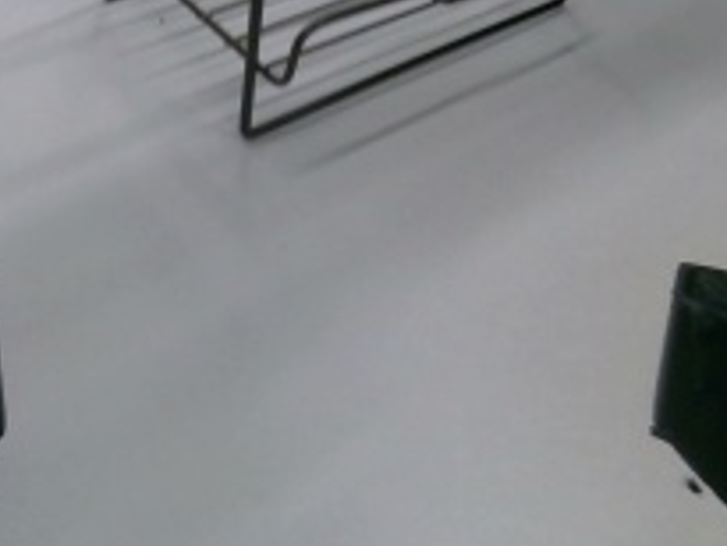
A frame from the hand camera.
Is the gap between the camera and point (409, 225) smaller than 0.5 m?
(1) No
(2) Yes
2
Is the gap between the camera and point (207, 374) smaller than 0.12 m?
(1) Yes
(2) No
2
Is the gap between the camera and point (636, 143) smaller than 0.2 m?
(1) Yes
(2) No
2
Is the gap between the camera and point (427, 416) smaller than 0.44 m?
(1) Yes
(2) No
1
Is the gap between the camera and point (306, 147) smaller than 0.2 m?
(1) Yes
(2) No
2
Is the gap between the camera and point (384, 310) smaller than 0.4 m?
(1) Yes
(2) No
1
